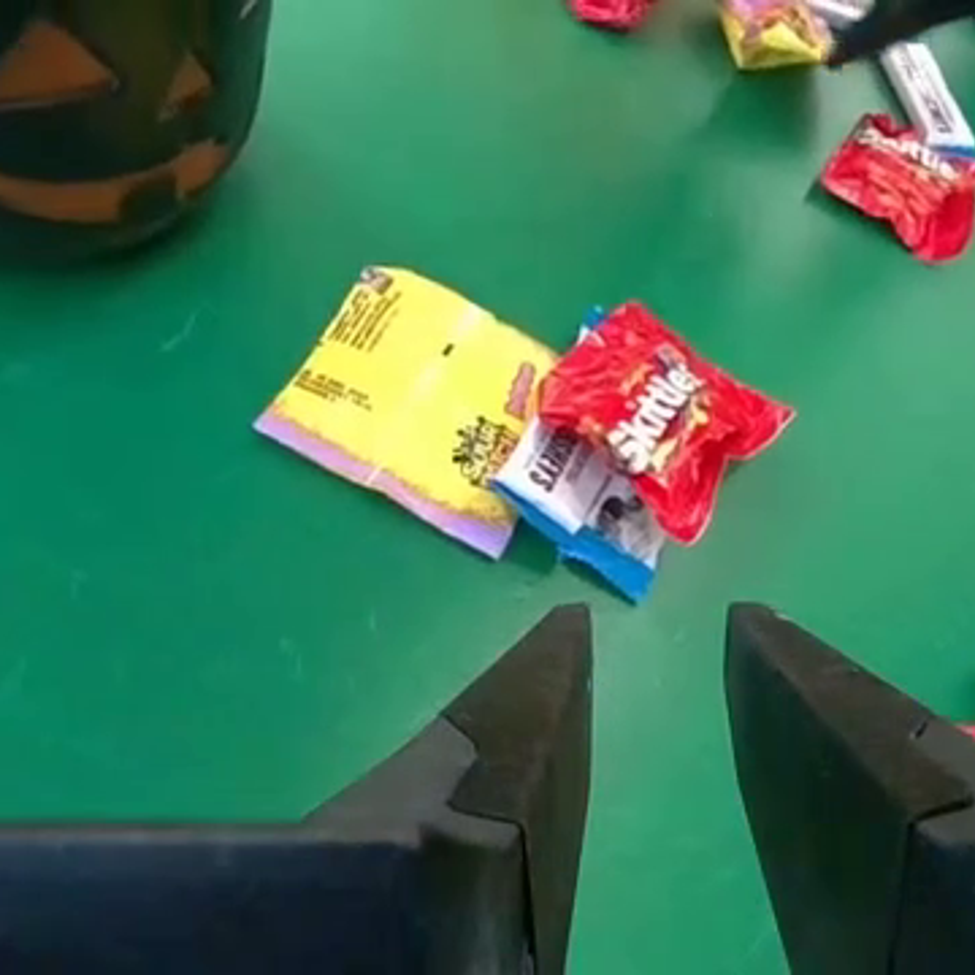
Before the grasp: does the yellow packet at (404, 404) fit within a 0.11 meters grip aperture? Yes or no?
Yes
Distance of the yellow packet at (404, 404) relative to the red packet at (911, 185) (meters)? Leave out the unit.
0.27
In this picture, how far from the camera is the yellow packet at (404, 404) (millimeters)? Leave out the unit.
273
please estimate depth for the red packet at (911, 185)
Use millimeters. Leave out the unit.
402
